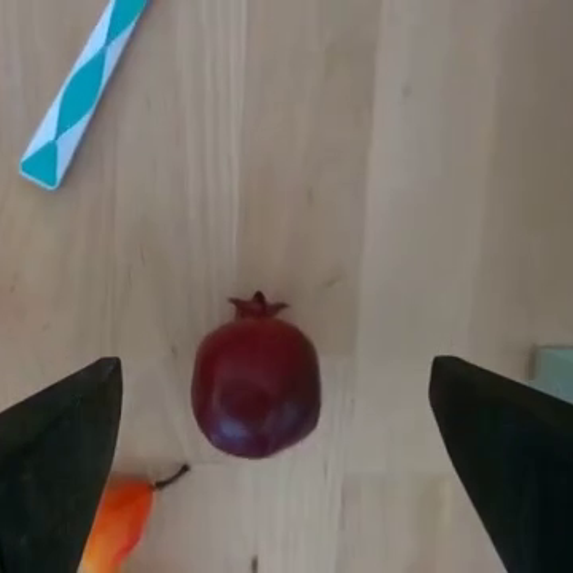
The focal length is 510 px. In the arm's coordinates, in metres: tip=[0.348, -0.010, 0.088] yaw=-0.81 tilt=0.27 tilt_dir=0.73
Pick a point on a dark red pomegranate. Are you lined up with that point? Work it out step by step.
Dark red pomegranate: pixel (257, 389)
Going straight down, the gripper lands at: (256, 329)
Offset right in the image ≈ 0.000 m
Offset up in the image ≈ -0.018 m
Image right, in the arm's axes = (cos(yaw), sin(yaw)) = (cos(-0.81), sin(-0.81)) = (0.689, -0.724)
Image up, in the arm's axes = (-sin(yaw), cos(yaw)) = (0.724, 0.689)
Move = offset right × image right + offset up × image up = 0.000 × (0.689, -0.724) + (-0.018) × (0.724, 0.689) = (-0.013, -0.012) m
Target = tip + move = (0.348, -0.010) + (-0.013, -0.012) = (0.335, -0.022) m
Distance to move = √((-0.013)² + (-0.012)²) = 0.018 m
Lined up (within 0.02 m)? 0.018 < 0.02, so yes
